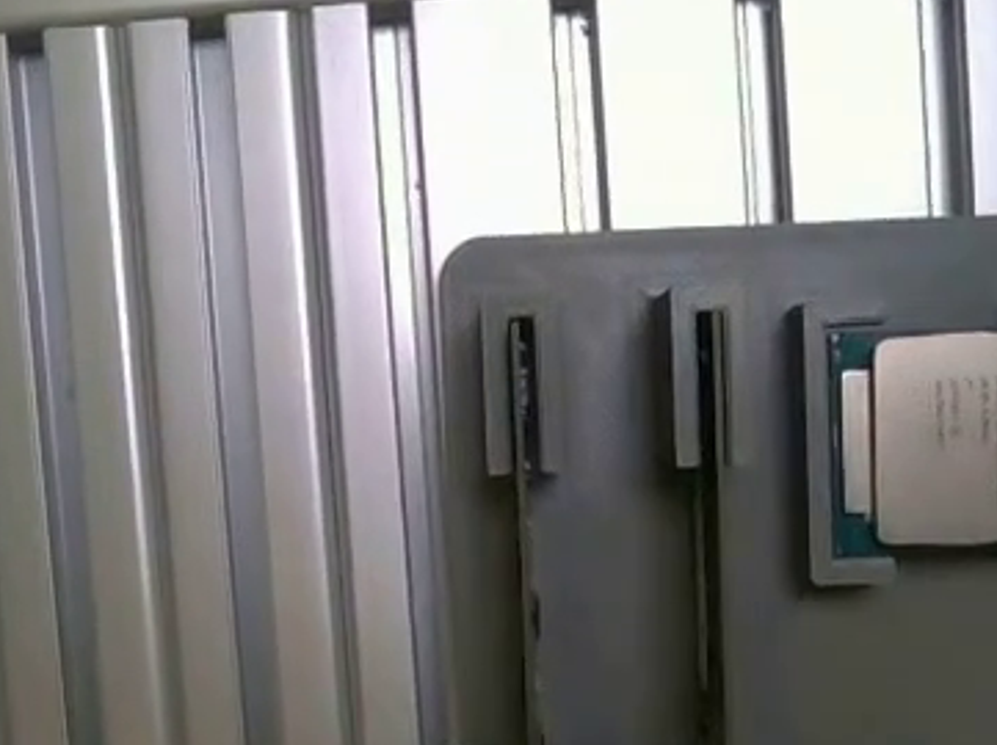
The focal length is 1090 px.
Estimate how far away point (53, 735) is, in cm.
24.2
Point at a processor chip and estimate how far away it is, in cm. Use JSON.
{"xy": [970, 434], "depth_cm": 21.5}
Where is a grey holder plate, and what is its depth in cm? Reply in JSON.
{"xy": [959, 716], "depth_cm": 23.2}
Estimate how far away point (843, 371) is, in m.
0.217
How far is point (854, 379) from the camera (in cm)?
21.7
